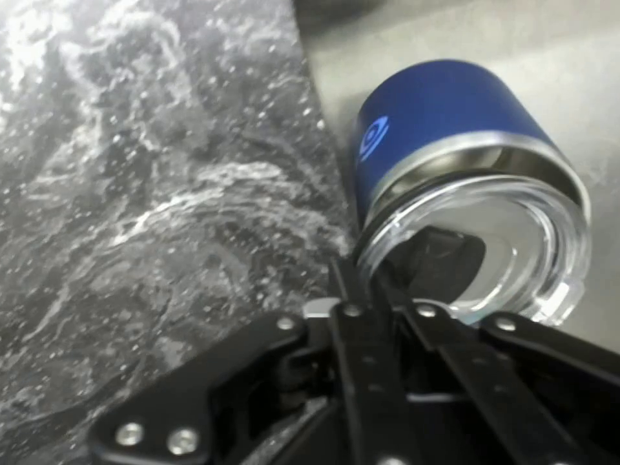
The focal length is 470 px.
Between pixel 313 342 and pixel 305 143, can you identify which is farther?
pixel 305 143

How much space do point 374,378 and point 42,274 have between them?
162 millimetres

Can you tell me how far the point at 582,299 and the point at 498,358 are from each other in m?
0.309

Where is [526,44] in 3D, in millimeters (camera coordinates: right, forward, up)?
(142, 323, 124)

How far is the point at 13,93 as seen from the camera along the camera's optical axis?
0.179 meters

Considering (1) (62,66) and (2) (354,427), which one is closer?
(2) (354,427)

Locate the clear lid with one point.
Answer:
(503, 239)

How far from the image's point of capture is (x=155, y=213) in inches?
7.58

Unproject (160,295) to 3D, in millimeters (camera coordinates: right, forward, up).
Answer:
(-64, 199, -27)

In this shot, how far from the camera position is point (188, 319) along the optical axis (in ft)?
0.661

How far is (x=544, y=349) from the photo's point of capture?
11.4 cm

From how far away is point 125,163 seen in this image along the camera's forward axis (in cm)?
18.8

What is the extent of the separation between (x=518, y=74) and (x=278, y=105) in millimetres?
213

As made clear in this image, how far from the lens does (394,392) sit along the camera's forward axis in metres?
0.090

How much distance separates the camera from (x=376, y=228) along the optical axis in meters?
0.163

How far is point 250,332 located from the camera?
11.5cm

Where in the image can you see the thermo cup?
(441,106)

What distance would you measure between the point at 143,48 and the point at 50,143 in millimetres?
53

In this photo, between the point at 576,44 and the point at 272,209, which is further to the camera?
the point at 576,44
